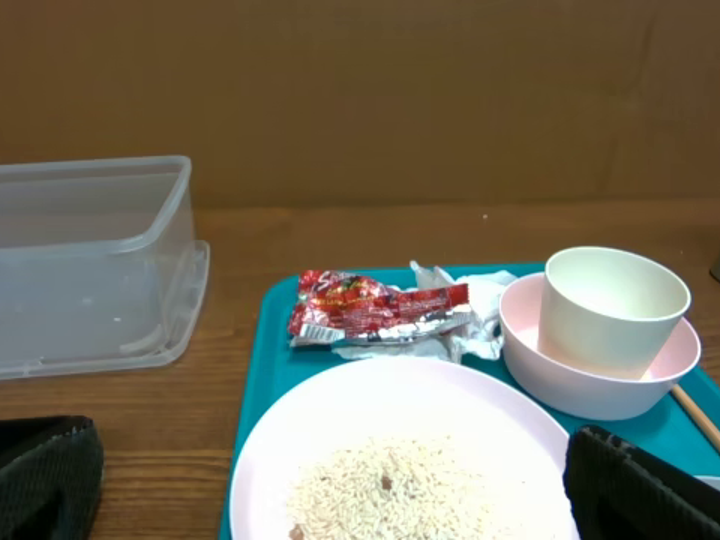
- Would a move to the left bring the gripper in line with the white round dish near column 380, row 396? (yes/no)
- no
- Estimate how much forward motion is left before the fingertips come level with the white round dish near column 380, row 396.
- 16.7 cm
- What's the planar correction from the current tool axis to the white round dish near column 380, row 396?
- right by 2.8 cm and down by 13.0 cm
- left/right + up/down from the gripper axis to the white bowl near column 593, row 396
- right by 15.0 cm and down by 11.7 cm
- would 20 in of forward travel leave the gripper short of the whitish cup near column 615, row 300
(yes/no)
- no
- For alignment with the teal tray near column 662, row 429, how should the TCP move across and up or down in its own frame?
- right by 20.1 cm and down by 14.5 cm
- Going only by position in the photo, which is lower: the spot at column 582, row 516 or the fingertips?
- the spot at column 582, row 516
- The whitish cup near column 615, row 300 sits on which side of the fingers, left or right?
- right
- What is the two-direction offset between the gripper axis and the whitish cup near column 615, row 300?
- right by 17.8 cm and down by 8.0 cm
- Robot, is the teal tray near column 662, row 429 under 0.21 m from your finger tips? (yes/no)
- no
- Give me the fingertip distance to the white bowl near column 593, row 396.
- 24.2 cm
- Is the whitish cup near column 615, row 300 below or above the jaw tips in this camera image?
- above
